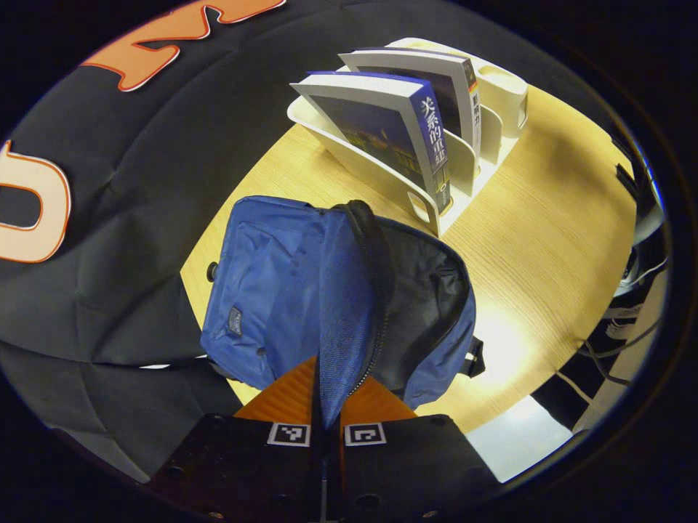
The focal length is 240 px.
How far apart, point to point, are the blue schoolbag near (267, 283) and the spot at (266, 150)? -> 414 mm.
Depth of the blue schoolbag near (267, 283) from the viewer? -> 359 mm.
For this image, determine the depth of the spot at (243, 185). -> 532 mm.
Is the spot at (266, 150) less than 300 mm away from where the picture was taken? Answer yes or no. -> No.
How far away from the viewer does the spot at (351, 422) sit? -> 73 mm.
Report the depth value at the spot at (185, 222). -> 485 mm.
